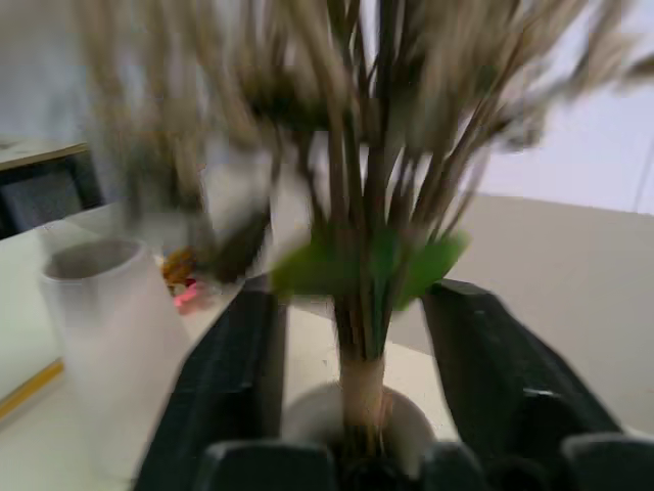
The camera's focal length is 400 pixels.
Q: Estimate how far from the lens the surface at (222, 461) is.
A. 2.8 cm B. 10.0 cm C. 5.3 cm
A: C.
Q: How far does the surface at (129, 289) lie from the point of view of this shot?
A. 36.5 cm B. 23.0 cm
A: B.
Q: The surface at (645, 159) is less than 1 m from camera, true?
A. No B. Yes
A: B.
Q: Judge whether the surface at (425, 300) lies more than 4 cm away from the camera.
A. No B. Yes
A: B.
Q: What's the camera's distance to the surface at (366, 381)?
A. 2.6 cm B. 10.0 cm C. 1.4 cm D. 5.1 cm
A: B.
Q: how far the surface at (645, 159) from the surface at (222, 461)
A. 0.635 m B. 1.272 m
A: A.
